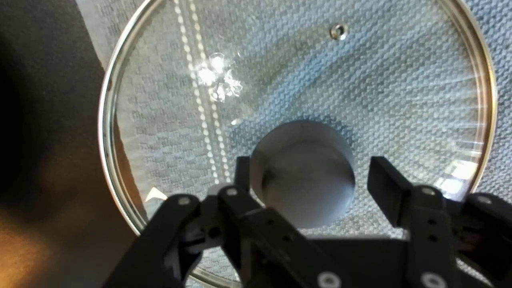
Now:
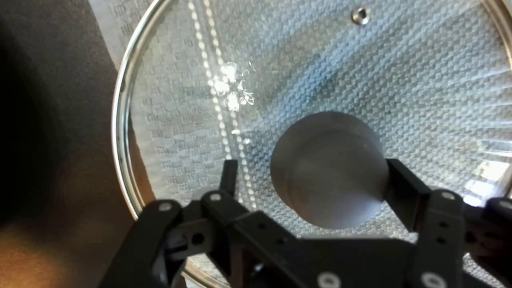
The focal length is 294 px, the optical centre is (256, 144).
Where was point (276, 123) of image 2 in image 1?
[256, 125]
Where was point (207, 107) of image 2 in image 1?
[190, 107]
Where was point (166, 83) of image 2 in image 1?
[151, 82]
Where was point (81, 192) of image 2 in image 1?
[66, 181]
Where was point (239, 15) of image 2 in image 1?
[224, 22]
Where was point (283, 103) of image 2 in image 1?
[263, 107]
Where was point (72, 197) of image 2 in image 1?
[57, 185]
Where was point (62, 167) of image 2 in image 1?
[47, 157]
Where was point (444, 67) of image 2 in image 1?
[415, 81]
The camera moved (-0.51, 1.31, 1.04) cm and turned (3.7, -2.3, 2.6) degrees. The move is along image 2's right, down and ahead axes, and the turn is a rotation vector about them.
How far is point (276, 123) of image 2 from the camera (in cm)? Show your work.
In image 1: (256, 125)
Lens distortion: small
Without the rotation = (256, 125) rotated by (-3.7, 2.3, -2.6) degrees = (267, 144)
Shift in y = 144 - 123 = 21 px
Pixels from centre = 144 - 144 = 0 px
Depth = (focal length * move down - pixels from centre * move ahead) / shift = (294 * 1.31 - 0 * 1.04) / 21 = (385.14 - 0) / 21 = 385.14 / 21 = 18.3 cm
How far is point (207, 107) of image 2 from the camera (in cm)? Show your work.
In image 1: (190, 107)
Lens distortion: small
Without the rotation = (190, 107) rotated by (-3.7, 2.3, -2.6) degrees = (201, 129)
Shift in y = 129 - 107 = 22 px
Pixels from centre = 129 - 144 = -15 px
Depth = (focal length * move down - pixels from centre * move ahead) / shift = (294 * 1.31 - (-15) * 1.04) / 22 = (385.14 - (-15.6)) / 22 = 400.74 / 22 = 18.2 cm
